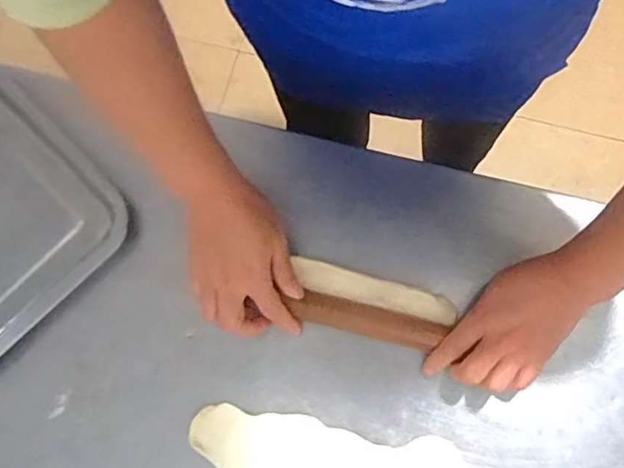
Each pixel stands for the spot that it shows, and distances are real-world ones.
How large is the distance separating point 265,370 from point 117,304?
153 millimetres

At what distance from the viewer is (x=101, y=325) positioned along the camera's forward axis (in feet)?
1.795

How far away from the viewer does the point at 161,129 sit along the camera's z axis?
42.0 cm

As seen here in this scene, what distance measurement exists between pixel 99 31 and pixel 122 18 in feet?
0.055

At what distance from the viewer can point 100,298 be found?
0.552 meters

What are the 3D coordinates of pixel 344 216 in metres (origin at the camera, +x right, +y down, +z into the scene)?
(0.033, -0.014, 0.539)

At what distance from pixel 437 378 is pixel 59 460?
1.118ft

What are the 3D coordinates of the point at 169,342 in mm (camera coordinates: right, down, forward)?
(-128, 102, 535)

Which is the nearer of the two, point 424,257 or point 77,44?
point 77,44

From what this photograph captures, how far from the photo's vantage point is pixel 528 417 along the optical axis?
1.577 feet

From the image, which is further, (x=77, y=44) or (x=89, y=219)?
(x=89, y=219)

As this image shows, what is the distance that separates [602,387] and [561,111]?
984 millimetres

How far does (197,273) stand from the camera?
494 millimetres

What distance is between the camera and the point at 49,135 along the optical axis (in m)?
0.575

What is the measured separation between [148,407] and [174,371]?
39mm

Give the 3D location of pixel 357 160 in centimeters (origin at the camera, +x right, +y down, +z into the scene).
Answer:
(4.6, -6.9, 54.8)

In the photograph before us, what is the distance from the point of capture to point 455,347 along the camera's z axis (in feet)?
1.524

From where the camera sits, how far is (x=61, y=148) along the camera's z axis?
57.5cm

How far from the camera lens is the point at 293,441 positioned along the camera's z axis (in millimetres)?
490

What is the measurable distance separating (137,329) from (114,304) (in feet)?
0.107
